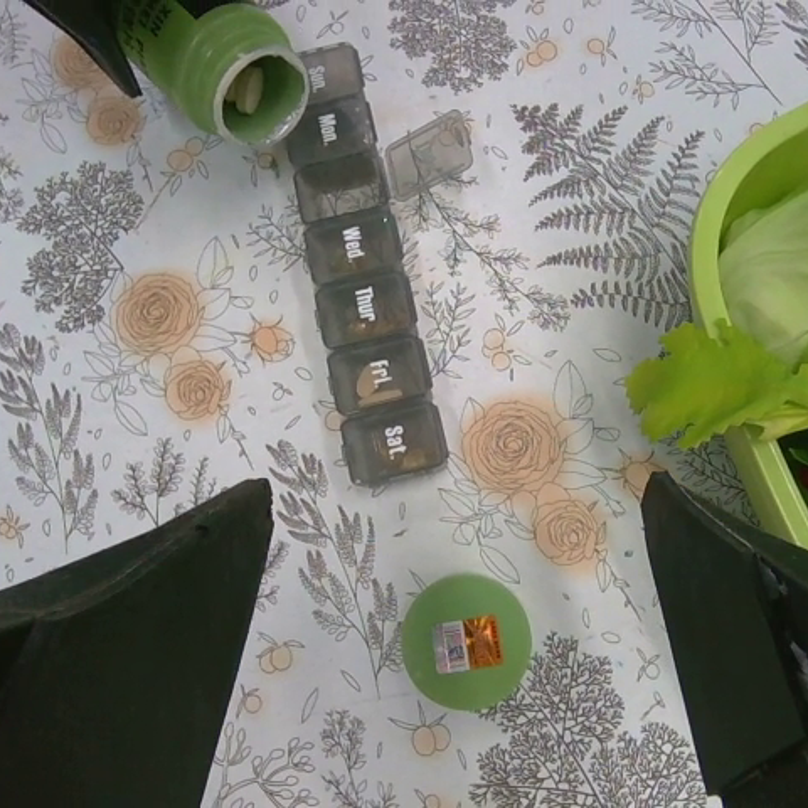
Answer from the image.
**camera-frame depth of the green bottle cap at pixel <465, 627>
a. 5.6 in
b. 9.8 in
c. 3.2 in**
b. 9.8 in

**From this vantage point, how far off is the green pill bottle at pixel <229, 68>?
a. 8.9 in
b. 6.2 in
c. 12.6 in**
a. 8.9 in

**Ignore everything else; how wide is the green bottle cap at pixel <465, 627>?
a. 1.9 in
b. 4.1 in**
a. 1.9 in

